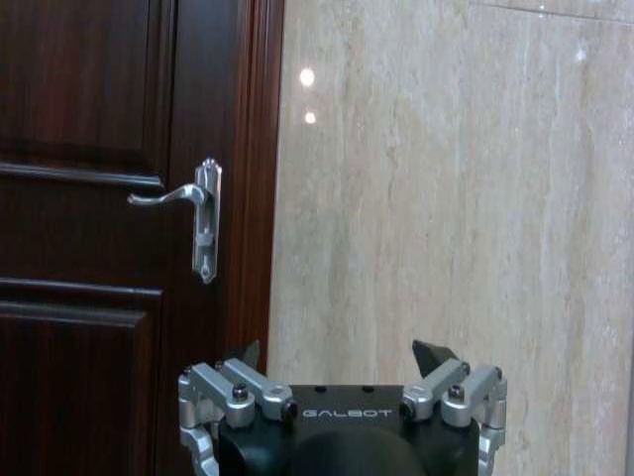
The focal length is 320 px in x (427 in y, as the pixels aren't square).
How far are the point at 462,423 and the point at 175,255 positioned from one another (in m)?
0.496

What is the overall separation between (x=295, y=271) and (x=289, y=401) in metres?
0.309

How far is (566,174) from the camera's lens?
0.445 meters

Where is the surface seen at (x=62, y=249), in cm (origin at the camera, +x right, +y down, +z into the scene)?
(-42.0, 0.8, 51.8)

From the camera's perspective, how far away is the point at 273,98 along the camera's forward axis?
1.331 ft

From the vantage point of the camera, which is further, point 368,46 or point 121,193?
point 121,193

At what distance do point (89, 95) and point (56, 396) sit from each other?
1.223 ft

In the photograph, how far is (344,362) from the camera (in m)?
0.436

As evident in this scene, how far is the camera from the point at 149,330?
1.720 feet

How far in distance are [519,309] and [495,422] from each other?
0.352 metres

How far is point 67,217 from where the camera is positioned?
1.697 ft

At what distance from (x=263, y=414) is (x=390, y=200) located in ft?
1.128

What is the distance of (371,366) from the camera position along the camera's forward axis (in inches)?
17.22

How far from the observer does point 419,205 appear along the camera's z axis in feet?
1.433

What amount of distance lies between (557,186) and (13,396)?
871 mm

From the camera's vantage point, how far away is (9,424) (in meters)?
0.522

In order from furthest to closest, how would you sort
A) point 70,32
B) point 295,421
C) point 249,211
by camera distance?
point 70,32 → point 249,211 → point 295,421

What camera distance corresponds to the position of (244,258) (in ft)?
1.344

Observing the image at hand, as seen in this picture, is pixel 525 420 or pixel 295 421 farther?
pixel 525 420

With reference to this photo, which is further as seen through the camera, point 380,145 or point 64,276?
point 64,276

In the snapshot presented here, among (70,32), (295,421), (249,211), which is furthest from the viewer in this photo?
(70,32)

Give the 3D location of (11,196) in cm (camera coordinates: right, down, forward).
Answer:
(-49.9, -5.5, 51.4)

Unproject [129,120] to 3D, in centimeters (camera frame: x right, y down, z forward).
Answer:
(-31.1, -14.9, 51.9)
